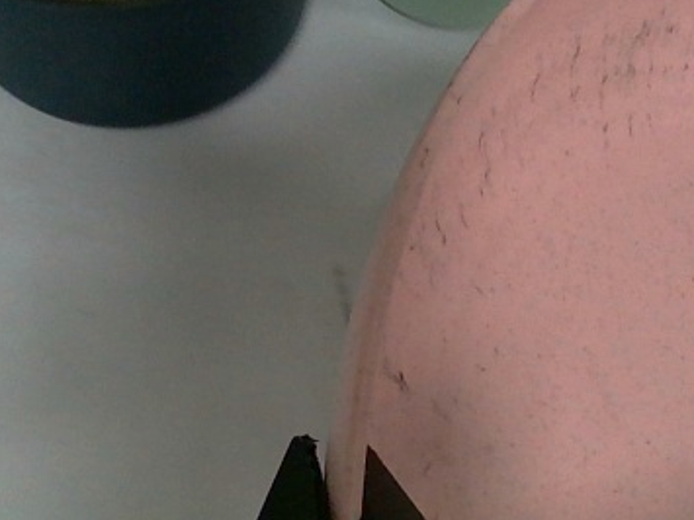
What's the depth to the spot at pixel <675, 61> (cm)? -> ~17 centimetres.
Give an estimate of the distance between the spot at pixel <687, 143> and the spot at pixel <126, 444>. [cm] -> ~19 centimetres.
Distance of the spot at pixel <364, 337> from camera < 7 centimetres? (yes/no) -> No.
